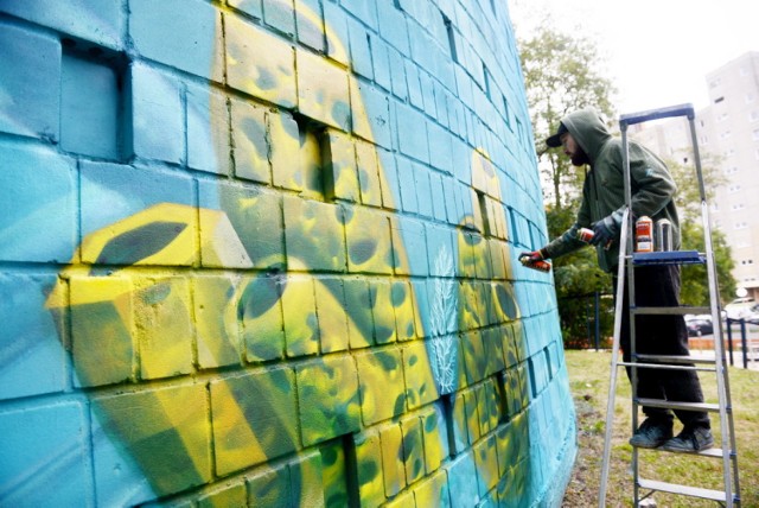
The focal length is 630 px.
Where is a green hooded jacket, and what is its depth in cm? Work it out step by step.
Pixel: (613, 186)
Edges: (594, 109), (614, 268)
Span in the image = √((614 - 594)² + (268 - 109)²) = 160 px
Actual span ≈ 86.7 cm
Distance from the camera = focal length × actual span / span in the image = 630 × 86.7 / 160 = 341.4 cm
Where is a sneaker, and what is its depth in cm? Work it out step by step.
Pixel: (690, 440)
Edges: (662, 446), (710, 436)
Span in the image = √((710 - 662)² + (446 - 436)²) = 49 px
Actual span ≈ 23.6 cm
Distance from the camera = focal length × actual span / span in the image = 630 × 23.6 / 49 = 303.4 cm
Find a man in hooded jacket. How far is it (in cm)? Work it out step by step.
Pixel: (648, 279)
Edges: (588, 108), (686, 450)
Span in the image = √((686 - 588)² + (450 - 108)²) = 356 px
Actual span ≈ 181.4 cm
Distance from the camera = focal length × actual span / span in the image = 630 × 181.4 / 356 = 321.0 cm
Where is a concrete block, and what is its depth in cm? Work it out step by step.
Pixel: (151, 443)
Edges: (95, 482), (206, 404)
Span in the image = √((206 - 95)² + (482 - 404)²) = 136 px
Actual span ≈ 31.6 cm
Distance from the camera = focal length × actual span / span in the image = 630 × 31.6 / 136 = 146.4 cm
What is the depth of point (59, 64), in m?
1.426
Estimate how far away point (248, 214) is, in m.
1.673
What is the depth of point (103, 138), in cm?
148.3
